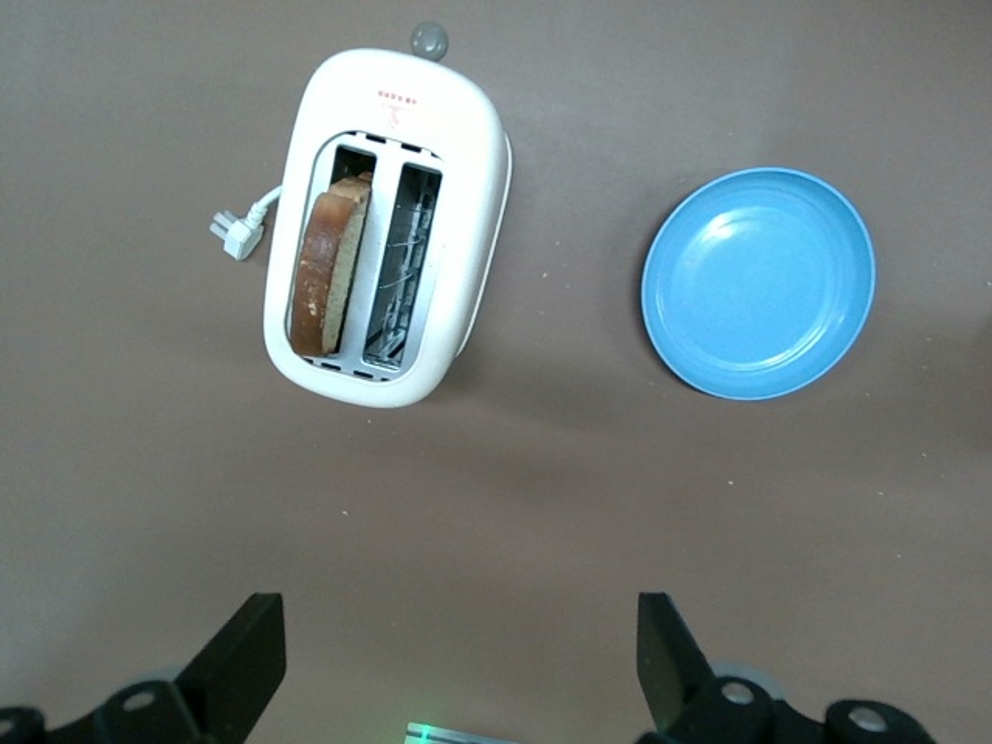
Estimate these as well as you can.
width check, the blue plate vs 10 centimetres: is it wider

yes

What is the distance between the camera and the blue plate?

52.0 centimetres

